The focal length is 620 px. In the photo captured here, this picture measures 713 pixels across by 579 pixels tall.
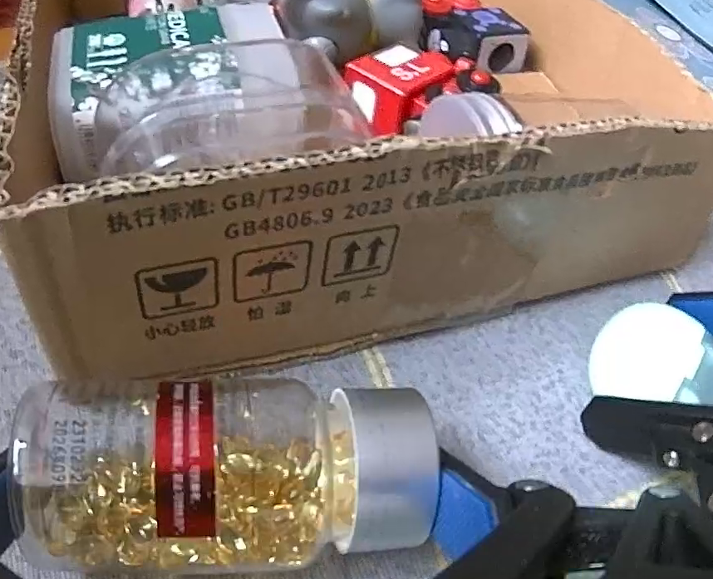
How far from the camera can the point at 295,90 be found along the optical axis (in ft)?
0.633

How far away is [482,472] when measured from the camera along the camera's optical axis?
7.01 inches

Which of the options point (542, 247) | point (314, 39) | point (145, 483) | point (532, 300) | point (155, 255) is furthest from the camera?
point (314, 39)

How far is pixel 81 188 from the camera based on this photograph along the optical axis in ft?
0.384

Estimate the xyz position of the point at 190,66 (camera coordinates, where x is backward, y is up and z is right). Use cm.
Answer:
(-18.8, 7.3, -5.2)

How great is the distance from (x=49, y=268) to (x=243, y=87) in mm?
94

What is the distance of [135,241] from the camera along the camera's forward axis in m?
0.130

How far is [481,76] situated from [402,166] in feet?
0.366

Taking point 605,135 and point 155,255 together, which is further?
point 605,135

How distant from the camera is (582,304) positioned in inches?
9.01

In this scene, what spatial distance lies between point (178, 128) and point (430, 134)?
0.263ft

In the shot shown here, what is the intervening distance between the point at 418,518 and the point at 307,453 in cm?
2.8

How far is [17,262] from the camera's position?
0.395ft

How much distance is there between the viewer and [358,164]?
13.8cm

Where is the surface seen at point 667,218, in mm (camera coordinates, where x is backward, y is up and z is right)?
(-210, 26, 117)

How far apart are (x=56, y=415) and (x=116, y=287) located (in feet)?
0.123

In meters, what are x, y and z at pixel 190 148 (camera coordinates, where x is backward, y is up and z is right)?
(-0.177, 0.043, -0.049)

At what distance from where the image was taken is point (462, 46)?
28.1cm

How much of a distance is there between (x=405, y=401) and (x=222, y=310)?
5.5cm

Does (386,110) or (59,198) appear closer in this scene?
(59,198)

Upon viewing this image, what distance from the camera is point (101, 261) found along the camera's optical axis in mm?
129

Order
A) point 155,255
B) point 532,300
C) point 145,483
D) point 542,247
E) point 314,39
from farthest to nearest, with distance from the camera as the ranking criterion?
1. point 314,39
2. point 532,300
3. point 542,247
4. point 155,255
5. point 145,483

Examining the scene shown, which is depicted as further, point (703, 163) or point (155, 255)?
point (703, 163)
